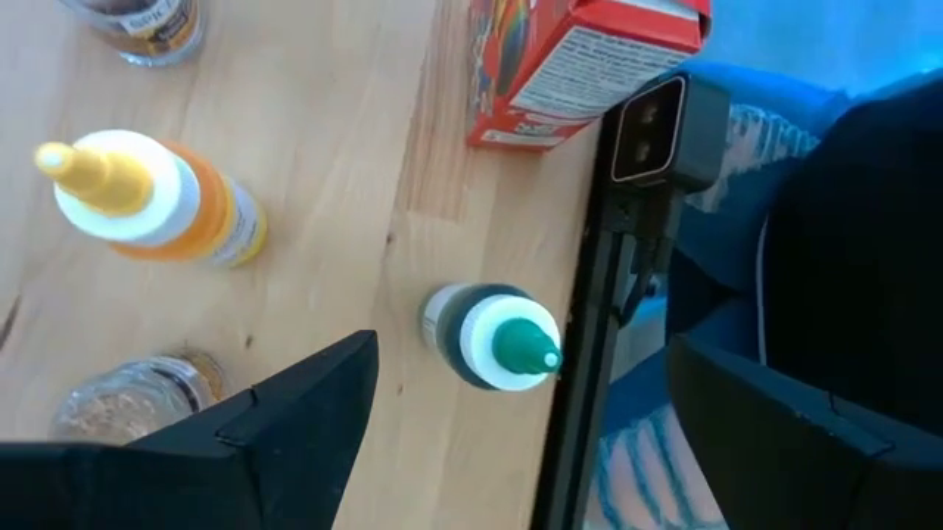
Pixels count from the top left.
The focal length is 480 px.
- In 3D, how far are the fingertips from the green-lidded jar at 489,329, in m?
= 0.027
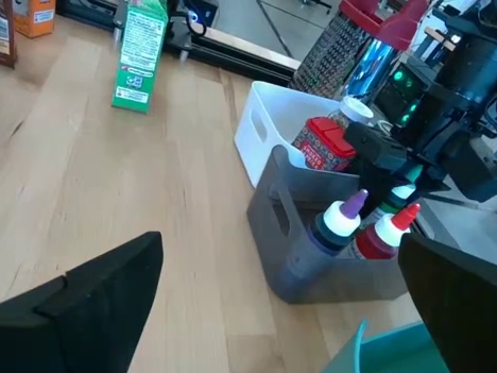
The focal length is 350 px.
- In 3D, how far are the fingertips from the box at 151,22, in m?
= 0.332
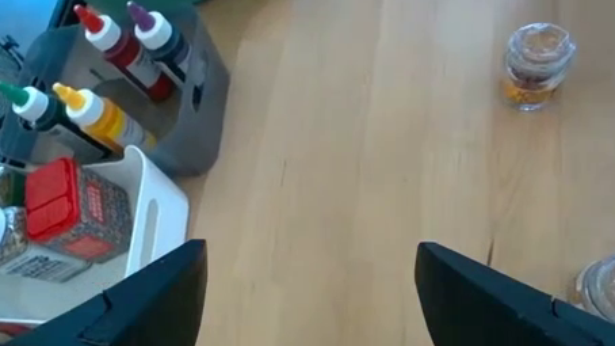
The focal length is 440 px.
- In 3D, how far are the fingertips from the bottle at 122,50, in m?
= 0.344
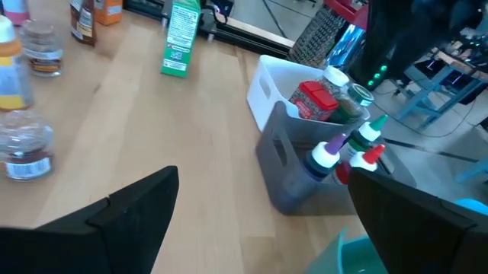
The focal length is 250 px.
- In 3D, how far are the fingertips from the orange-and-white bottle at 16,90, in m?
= 0.294
